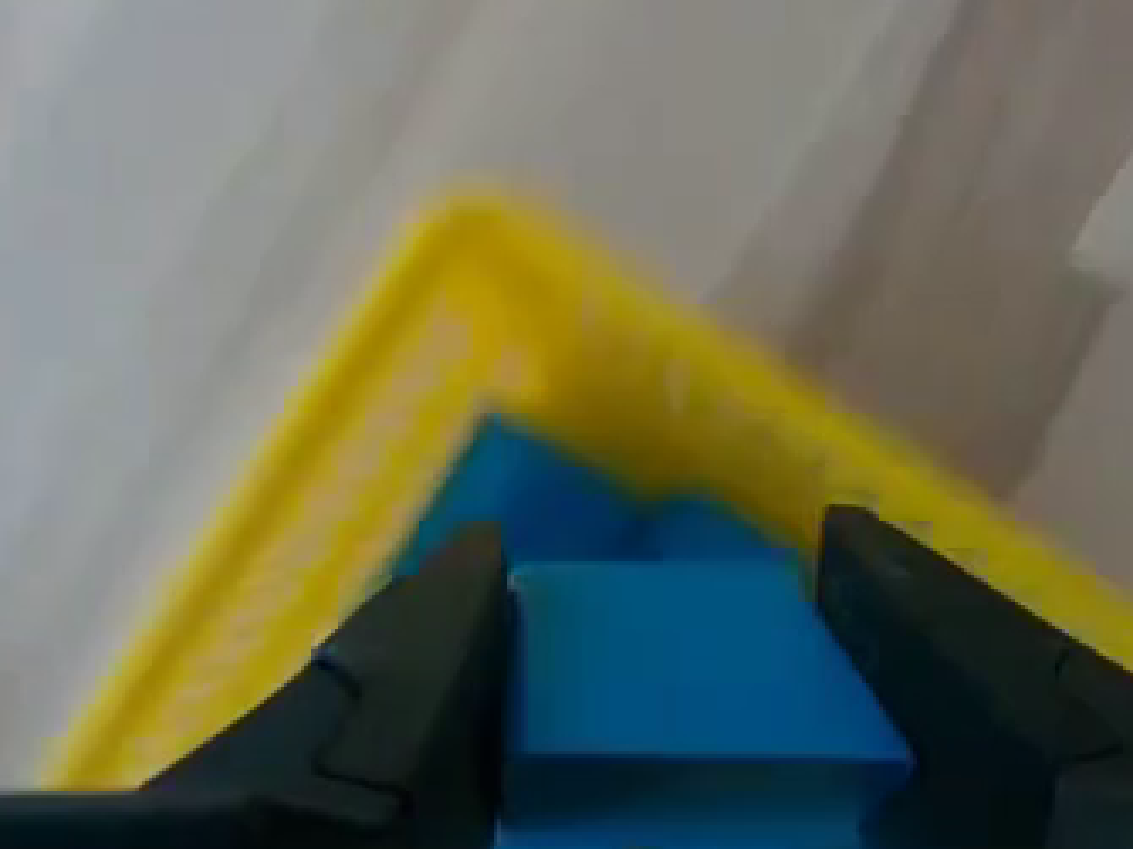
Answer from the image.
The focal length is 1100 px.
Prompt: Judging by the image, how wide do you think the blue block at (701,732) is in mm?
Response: about 28 millimeters

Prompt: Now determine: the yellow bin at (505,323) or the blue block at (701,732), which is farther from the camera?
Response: the yellow bin

